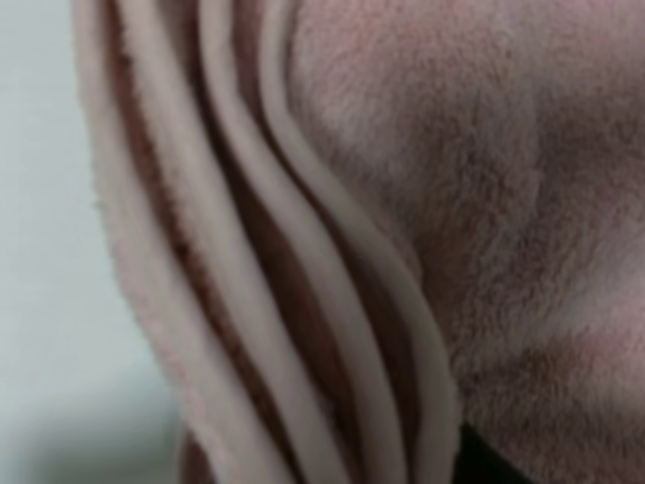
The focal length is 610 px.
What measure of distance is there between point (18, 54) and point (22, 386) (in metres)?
0.065

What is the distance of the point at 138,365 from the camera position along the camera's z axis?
0.130 meters

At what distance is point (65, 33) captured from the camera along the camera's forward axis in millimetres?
120

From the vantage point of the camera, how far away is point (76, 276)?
12.5cm

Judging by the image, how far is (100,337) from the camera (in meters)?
0.128

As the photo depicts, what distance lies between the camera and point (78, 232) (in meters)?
0.124

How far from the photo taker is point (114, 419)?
0.424ft

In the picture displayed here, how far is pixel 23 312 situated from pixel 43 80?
1.80 inches

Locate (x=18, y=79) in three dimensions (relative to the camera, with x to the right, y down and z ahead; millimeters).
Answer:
(-58, -31, 119)

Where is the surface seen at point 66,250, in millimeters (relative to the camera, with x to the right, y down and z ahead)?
(-51, 2, 124)

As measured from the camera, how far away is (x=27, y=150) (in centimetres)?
12.0

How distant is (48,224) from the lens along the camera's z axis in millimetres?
123

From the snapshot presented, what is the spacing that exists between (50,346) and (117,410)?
0.063 ft

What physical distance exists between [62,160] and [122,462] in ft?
0.208

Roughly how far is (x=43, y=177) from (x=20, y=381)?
0.041 metres

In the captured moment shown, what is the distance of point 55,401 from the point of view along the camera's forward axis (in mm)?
126

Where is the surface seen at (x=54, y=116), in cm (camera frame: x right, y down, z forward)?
(-5.2, -2.4, 12.1)
